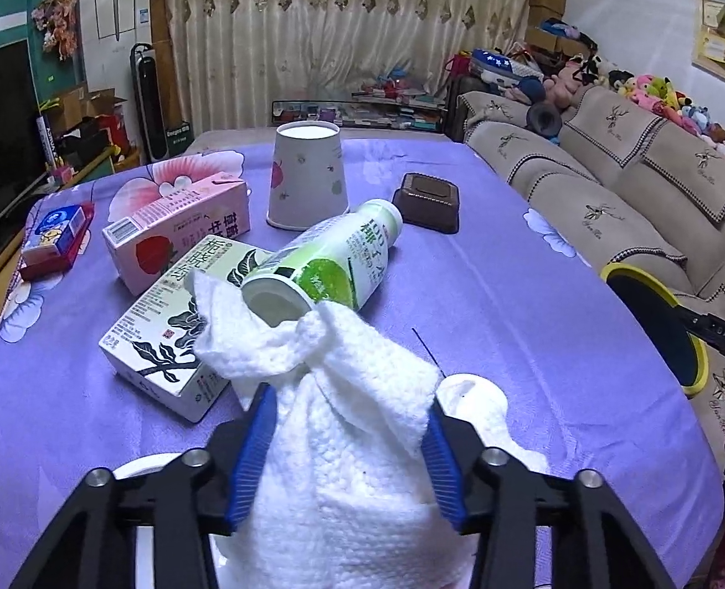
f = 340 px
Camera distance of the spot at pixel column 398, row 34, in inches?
82.5 in

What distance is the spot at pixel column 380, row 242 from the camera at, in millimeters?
221 mm

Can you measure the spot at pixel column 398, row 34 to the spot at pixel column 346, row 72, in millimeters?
539 mm

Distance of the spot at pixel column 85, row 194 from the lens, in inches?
11.6 in

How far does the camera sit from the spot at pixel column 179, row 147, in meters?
2.084 m

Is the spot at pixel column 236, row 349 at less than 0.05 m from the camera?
No

